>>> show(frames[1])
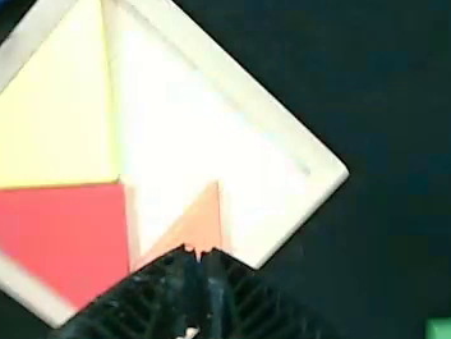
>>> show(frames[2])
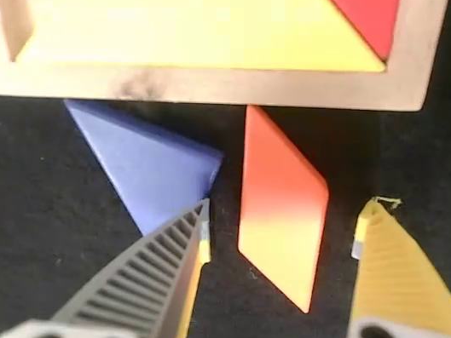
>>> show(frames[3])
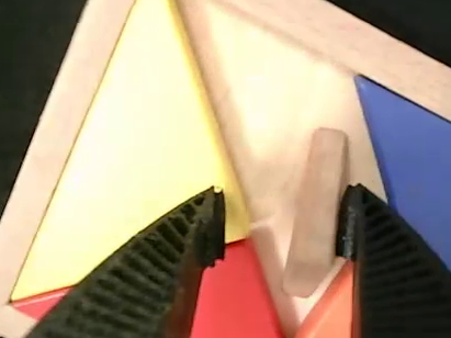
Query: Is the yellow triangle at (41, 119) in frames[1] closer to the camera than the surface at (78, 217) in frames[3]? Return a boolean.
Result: false
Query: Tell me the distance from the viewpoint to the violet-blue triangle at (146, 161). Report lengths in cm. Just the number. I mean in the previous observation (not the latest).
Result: 12.4
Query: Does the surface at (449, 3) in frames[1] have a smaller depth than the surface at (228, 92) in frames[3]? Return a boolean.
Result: false
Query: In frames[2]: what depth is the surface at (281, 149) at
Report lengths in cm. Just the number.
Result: 11.3
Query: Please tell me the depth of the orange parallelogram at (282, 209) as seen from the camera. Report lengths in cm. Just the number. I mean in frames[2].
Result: 12.1
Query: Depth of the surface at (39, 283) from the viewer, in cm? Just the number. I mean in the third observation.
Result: 14.6
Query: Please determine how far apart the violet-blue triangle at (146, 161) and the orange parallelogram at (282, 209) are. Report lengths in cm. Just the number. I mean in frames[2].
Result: 4.6
